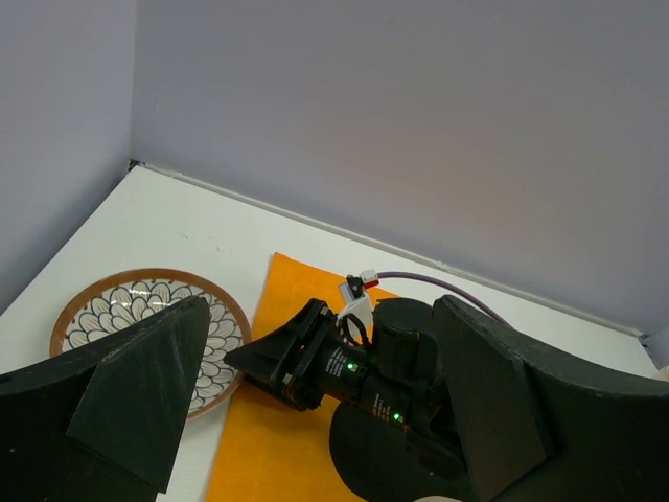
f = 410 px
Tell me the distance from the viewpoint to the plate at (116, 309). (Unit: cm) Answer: Around 47.7 cm.
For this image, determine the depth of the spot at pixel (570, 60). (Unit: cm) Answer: Around 58.1 cm.
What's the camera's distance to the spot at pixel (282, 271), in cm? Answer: Maybe 64.3 cm.
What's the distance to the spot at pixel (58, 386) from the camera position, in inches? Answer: Approximately 2.8 in.
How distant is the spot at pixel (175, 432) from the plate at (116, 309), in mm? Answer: Around 416 mm.
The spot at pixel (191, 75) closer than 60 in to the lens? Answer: yes
